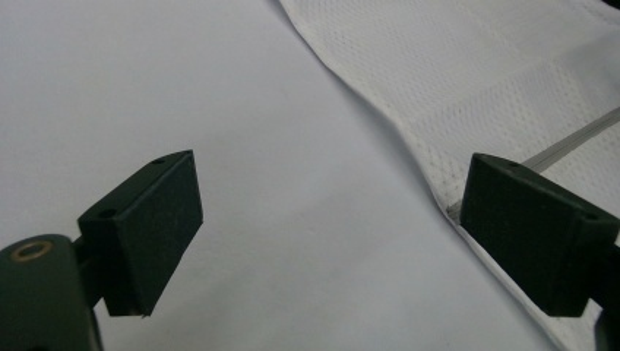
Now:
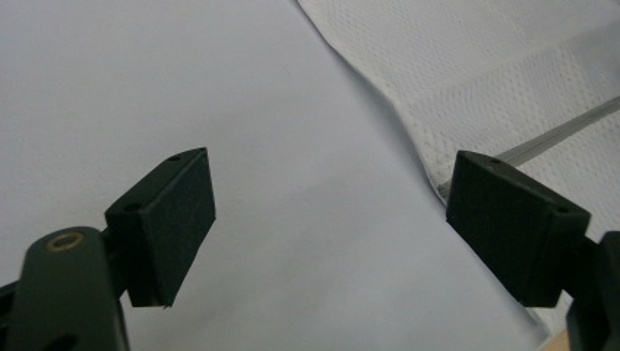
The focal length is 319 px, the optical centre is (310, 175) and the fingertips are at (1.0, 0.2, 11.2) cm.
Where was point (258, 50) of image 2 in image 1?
[253, 72]
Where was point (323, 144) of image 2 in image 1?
[324, 167]
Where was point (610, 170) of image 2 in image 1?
[616, 183]
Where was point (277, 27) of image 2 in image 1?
[272, 49]
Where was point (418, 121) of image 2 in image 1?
[421, 140]
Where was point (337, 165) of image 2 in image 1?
[339, 189]
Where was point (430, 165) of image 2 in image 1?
[437, 187]
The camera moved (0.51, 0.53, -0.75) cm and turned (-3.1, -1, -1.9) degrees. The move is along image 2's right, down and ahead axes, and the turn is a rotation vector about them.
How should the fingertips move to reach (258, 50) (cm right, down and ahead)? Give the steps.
In image 1: (253, 72)
Lens distortion: small
Without the rotation = (253, 72) rotated by (3.1, 1, 1.9) degrees = (261, 51)
Disparity in x = 261 - 258 = 3 px, too small to triangulate
Depth ~ 22.5 cm
Right of the camera = (x - centre x) * depth / focal length = (258 - 310) * 22.5 / 319 = -3.7 cm
Down from the camera = (y - centre y) * depth / focal length = (50 - 175) * 22.5 / 319 = -8.8 cm
Offset = (right, down, depth) - fingertips = (-3.7, -8.8, 22.5) - (1.0, 0.2, 11.2) = (-4.7, -9.0, 11.3) cm
Between the fingers? no
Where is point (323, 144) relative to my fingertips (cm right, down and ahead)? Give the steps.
In image 1: (324, 167)
Lens distortion: small
Without the rotation = (324, 167) rotated by (3.1, 1, 1.9) degrees = (330, 150)
Disparity in x = 330 - 323 = 7 px, too small to triangulate
Depth ~ 19.8 cm
Right of the camera = (x - centre x) * depth / focal length = (323 - 310) * 19.8 / 319 = 0.8 cm
Down from the camera = (y - centre y) * depth / focal length = (144 - 175) * 19.8 / 319 = -1.9 cm
Offset = (right, down, depth) - fingertips = (0.8, -1.9, 19.8) - (1.0, 0.2, 11.2) = (-0.2, -2.1, 8.6) cm
Between the fingers? no
